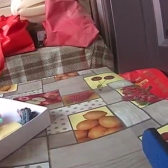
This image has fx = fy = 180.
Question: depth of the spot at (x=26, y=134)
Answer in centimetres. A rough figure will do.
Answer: 32 cm.

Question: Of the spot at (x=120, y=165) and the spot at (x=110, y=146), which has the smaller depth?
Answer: The spot at (x=120, y=165).

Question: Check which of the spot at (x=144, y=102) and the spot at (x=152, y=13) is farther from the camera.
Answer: The spot at (x=152, y=13).

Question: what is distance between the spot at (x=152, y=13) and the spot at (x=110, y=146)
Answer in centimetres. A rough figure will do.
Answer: 72 cm.

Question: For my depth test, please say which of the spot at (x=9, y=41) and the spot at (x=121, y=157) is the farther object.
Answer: The spot at (x=9, y=41).

